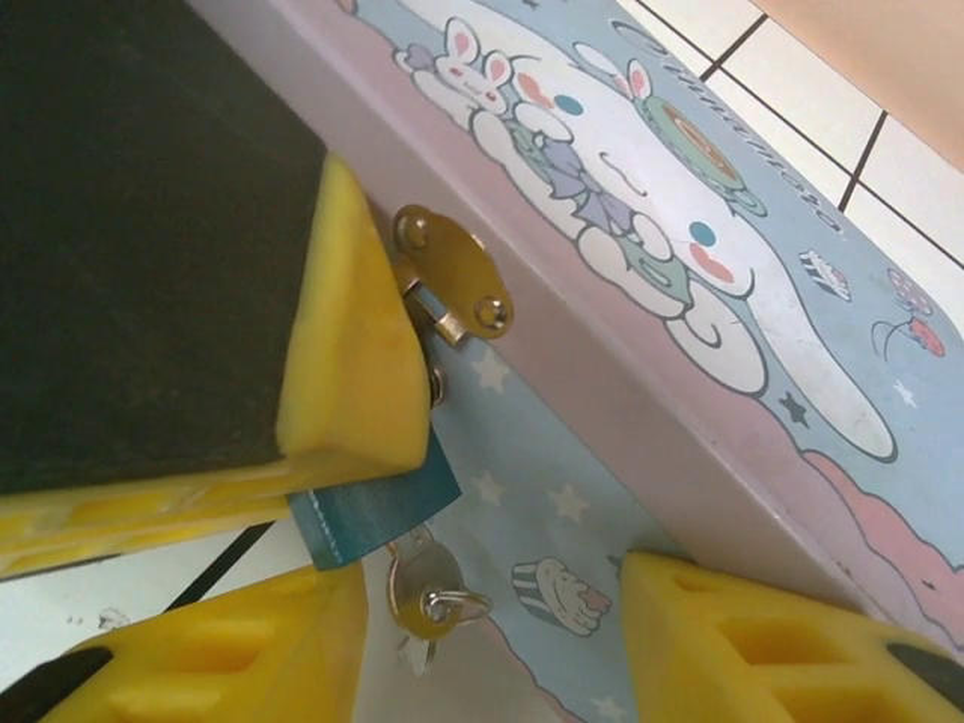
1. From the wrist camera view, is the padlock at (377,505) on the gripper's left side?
Yes.
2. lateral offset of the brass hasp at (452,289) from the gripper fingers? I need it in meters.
Left: 0.006 metres.
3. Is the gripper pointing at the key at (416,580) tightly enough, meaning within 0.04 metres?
Yes.
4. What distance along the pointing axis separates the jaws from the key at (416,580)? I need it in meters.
~0.014 metres.
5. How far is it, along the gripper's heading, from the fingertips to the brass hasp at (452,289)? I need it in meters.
~0.013 metres.
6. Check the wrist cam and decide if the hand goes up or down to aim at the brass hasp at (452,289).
Up.
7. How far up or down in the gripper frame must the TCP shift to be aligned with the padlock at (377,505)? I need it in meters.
Up: 0.024 metres.
